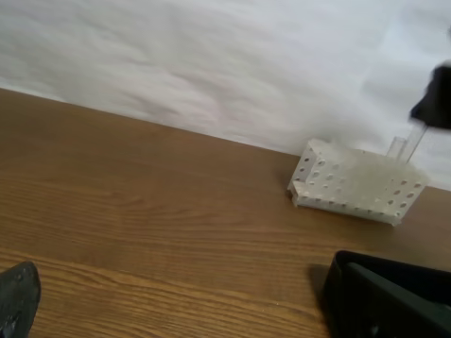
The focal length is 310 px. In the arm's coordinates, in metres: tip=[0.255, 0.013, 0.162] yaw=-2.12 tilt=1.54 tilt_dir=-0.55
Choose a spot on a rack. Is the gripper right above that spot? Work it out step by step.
Rack: at (355, 182)
Where the gripper would land: below the picture
Gap right in the picture ≈ 0.264 m
Gap up in the picture ≈ 0.347 m
Picture right, in the arm's axes = (cos(yaw), sin(yaw)) = (cos(-2.12), sin(-2.12)) = (-0.522, -0.853)
Picture up, in the arm's axes = (-sin(yaw), cos(yaw)) = (0.853, -0.522)
Move = gap right × picture right + gap up × picture up = 0.264 × (-0.522, -0.853) + 0.347 × (0.853, -0.522) = (0.158, -0.406) m
New position = tip + move = (0.255, 0.013) + (0.158, -0.406) = (0.413, -0.393) m
Length of the move = √(0.158² + (-0.406)²) = 0.436 m
Lined up (within 0.02 m)? 0.436 ≥ 0.02, so no
